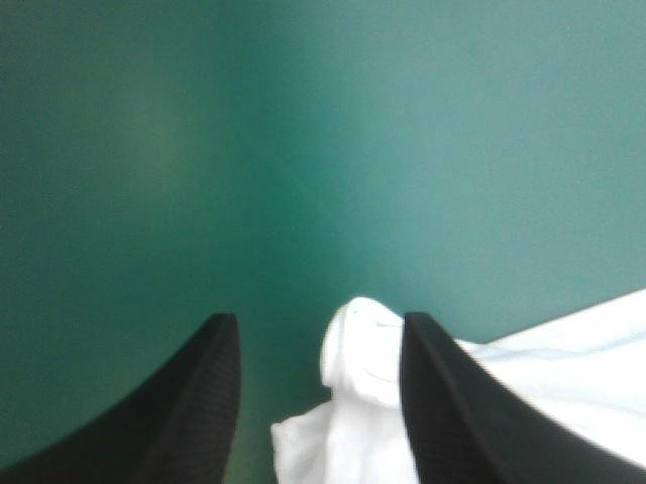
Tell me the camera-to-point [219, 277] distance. 25.5 centimetres.
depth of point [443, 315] 23.4 centimetres.
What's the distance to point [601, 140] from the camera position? 23.5 centimetres.
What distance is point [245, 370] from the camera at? 24.4 centimetres.
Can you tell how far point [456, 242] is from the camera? 23.9 centimetres.
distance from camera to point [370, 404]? 22.5 centimetres.
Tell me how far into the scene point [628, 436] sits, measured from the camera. 21.4 centimetres.
